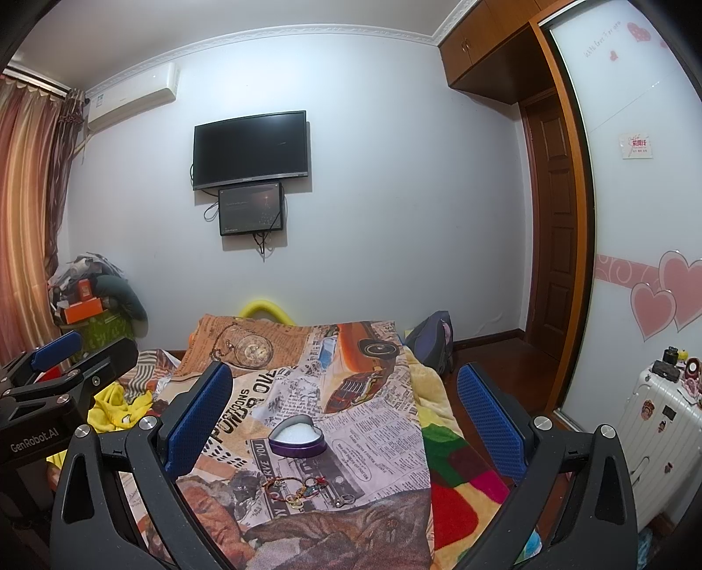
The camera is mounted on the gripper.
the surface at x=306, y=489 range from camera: 0.3m
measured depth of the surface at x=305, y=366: 0.8m
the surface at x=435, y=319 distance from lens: 1.7m
